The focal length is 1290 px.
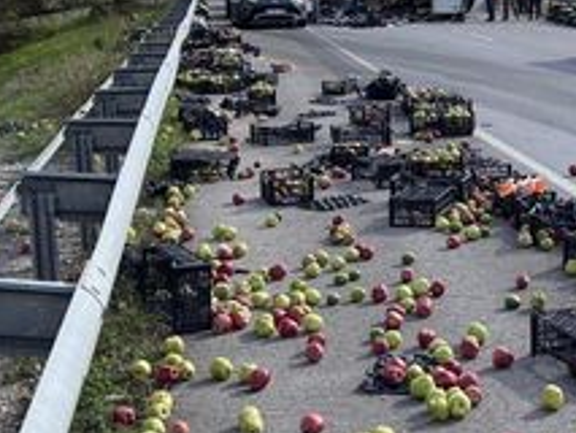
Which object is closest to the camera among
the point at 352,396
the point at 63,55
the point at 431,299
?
the point at 352,396

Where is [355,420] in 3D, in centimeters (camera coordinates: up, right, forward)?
(-91, 31, 584)

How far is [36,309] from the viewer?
4.20 meters

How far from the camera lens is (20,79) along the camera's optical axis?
26.3 m

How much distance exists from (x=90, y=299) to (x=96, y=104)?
5784 millimetres

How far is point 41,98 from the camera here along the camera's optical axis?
774 inches

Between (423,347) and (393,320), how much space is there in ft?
1.44

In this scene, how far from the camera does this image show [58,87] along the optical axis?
20382 millimetres

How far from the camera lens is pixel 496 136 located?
45.7 ft

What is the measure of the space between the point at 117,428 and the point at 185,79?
549 inches

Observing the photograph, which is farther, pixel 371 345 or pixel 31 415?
pixel 371 345

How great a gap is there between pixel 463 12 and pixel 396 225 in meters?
31.5

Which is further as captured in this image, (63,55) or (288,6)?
(288,6)

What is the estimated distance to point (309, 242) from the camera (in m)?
9.34

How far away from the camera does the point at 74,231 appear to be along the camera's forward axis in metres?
9.59

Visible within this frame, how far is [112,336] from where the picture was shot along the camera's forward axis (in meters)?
7.03

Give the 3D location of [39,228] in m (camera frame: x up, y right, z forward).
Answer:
(-0.05, -1.13, 6.22)

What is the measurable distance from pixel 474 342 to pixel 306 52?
856 inches

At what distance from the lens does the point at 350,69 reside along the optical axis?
77.8 feet

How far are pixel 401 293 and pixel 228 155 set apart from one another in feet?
15.8

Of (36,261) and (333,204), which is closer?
(36,261)

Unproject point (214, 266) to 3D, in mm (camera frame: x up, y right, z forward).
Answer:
(-306, -440, 8219)

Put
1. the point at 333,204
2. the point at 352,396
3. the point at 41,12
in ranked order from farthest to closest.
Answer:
the point at 41,12 → the point at 333,204 → the point at 352,396
